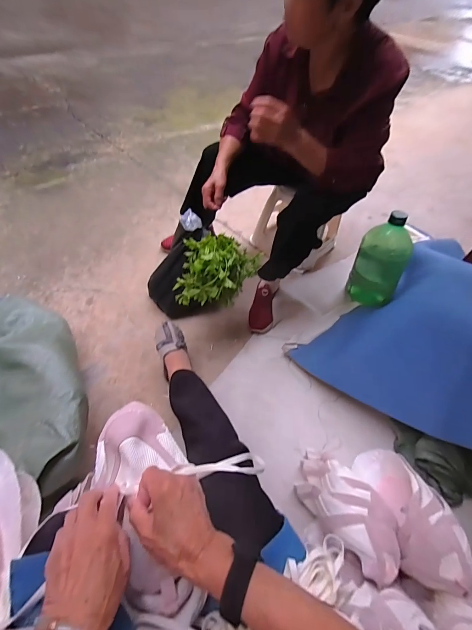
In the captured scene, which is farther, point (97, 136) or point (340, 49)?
point (97, 136)

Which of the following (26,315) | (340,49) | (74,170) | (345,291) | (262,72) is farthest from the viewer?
(74,170)

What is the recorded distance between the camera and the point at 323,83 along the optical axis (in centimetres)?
71.8

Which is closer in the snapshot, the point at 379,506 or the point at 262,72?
the point at 379,506

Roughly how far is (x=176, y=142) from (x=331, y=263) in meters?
1.29

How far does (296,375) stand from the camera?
1005 mm

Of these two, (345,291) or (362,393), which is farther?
(345,291)

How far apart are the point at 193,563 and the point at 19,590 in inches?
8.32

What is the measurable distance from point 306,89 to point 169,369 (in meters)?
0.83

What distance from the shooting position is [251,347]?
103.4 centimetres

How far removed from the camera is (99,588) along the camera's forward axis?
32.3cm

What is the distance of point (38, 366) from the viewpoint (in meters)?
0.74

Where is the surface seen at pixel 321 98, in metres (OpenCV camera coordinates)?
(0.220, -0.560, 0.742)

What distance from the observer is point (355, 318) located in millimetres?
1069

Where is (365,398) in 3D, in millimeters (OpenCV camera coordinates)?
(356, 218, 944)

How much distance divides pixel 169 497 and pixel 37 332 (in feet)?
2.22

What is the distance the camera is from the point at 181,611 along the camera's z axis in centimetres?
41.2

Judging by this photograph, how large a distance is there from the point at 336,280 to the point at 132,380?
2.818ft

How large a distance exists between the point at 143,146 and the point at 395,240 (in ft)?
5.52

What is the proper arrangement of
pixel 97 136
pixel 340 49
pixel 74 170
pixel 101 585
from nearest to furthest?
pixel 101 585 < pixel 340 49 < pixel 74 170 < pixel 97 136

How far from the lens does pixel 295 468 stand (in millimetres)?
864

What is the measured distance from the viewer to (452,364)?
854mm

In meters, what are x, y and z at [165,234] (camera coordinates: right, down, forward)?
(-0.314, -0.370, 1.325)
